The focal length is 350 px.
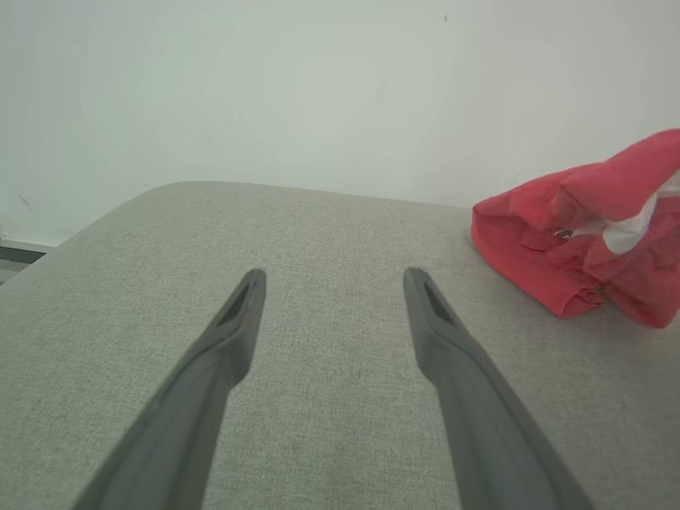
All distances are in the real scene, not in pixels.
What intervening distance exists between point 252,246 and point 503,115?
50.9 cm

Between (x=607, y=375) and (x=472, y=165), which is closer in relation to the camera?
(x=607, y=375)

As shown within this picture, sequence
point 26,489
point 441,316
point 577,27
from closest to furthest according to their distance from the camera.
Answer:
point 441,316, point 26,489, point 577,27

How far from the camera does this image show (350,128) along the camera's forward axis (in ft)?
2.09

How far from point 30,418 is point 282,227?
26.3 cm

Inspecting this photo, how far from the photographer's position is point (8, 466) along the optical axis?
165 mm

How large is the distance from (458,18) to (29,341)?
0.67 metres

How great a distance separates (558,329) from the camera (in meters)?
0.27

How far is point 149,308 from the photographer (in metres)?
0.26

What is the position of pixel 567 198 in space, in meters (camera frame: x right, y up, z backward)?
(0.159, 0.039, -0.242)

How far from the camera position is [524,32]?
54.8 centimetres

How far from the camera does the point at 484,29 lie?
55.1 centimetres

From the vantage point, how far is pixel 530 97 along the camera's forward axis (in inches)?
23.15

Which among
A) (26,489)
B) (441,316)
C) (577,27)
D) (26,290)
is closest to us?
(441,316)

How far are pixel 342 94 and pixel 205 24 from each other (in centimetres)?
25.6

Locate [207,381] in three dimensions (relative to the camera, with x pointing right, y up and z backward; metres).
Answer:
(-0.028, -0.027, -0.070)

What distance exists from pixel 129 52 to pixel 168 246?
48.7cm

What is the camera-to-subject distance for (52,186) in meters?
0.74

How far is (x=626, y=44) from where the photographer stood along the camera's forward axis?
1.774ft

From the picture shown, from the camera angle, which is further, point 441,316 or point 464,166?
point 464,166

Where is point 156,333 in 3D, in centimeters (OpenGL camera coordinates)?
(-13.3, -5.7, -24.4)

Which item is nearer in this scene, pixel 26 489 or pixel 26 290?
pixel 26 489

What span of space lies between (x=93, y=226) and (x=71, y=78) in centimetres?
44.1
